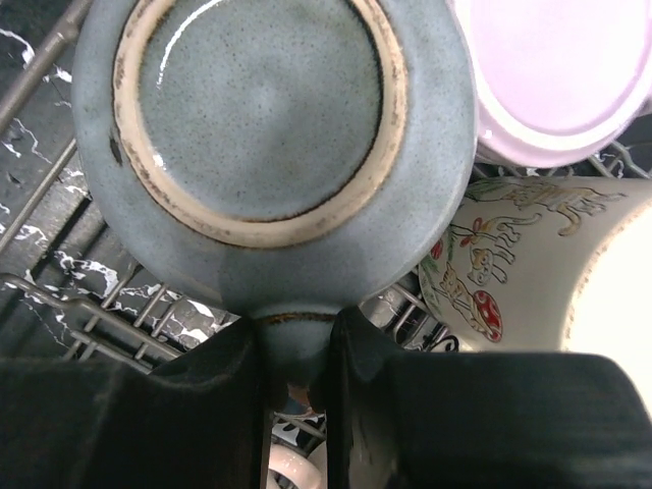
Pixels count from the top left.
The grey mug @ (266,113) — depth, in meters? Digits only.
0.079
Does the spot at pixel (379,111) fall at a range of less than 0.18 m from the camera? (yes/no)
yes
I'm checking: the spot at pixel (112,153) further than 0.2 m from the camera? (yes/no)
no
What distance is there between the grey mug @ (266,113) and the spot at pixel (379,111), in meters? Digits only.
0.022
Is the spot at pixel (531,178) less than 0.4 m away from where the picture was taken? (yes/no)
yes
Could you estimate how far the spot at pixel (46,302) is from the camera, in meters? Digits only.
0.193
